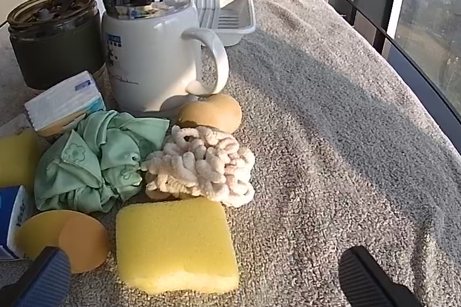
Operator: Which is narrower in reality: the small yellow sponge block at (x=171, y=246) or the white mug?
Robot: small yellow sponge block
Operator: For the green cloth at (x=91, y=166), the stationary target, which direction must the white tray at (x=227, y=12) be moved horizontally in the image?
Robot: left
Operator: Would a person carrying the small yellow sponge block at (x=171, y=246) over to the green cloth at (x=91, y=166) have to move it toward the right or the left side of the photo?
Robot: left
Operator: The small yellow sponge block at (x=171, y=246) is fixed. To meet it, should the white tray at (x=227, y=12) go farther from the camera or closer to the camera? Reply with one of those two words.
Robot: closer
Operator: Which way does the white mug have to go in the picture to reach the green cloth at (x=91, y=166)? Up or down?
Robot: down
